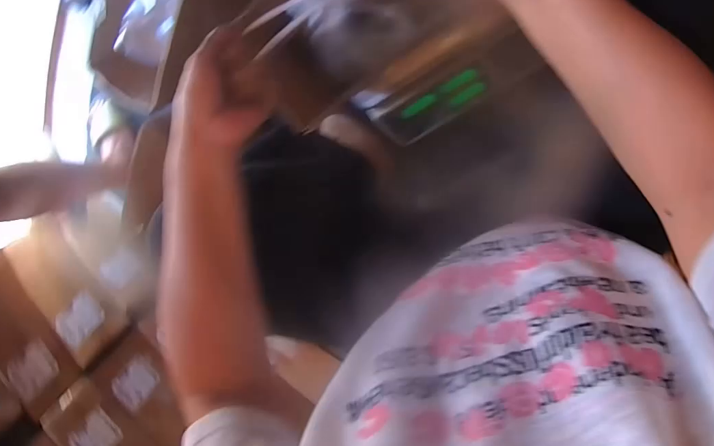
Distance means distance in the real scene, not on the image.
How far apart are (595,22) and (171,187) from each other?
1.055ft

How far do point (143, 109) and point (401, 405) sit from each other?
56.4cm

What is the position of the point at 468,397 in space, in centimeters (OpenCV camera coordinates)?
(5.7, 10.0, 21.7)

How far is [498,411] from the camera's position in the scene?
7.91 inches

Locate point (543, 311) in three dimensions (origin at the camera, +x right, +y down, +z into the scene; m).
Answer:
(0.107, 0.056, 0.229)

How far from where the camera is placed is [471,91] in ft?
1.96

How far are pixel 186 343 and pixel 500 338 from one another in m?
0.23

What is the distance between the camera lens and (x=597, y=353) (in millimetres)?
180

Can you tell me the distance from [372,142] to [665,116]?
0.49m

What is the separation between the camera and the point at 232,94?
324 mm

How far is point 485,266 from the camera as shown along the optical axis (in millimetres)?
293

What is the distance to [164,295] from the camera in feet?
1.02

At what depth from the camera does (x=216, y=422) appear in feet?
0.87

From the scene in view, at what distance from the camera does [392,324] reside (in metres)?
0.28

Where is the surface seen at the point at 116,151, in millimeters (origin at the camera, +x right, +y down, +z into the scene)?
(-557, -134, 838)

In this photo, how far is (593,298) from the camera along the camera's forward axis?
216mm
